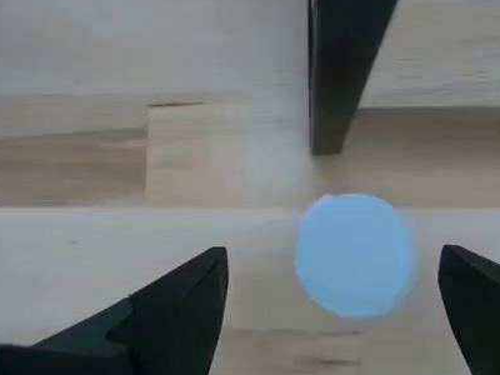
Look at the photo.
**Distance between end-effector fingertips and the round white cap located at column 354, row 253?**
2.4 cm

